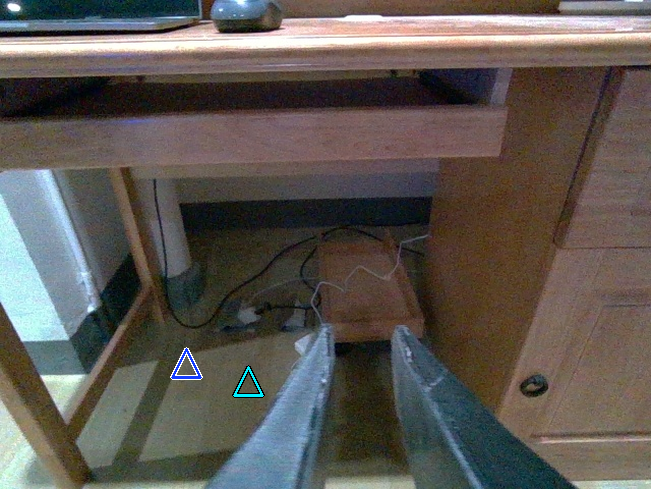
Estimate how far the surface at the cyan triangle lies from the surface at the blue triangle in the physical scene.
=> 18.3 centimeters
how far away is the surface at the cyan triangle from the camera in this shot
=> 99.9 centimeters
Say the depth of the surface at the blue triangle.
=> 105.3 centimeters
